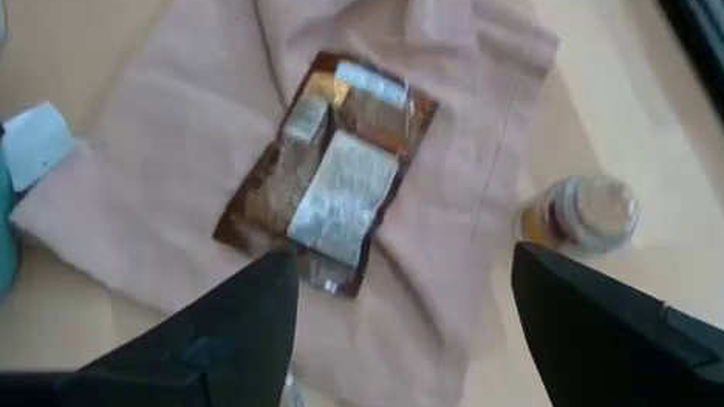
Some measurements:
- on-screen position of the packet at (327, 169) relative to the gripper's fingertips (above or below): above
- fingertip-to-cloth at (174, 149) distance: 196 millimeters
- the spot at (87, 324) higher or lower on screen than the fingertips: lower
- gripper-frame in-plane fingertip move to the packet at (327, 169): 27 millimeters left, then 33 millimeters down
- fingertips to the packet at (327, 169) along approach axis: 156 millimeters
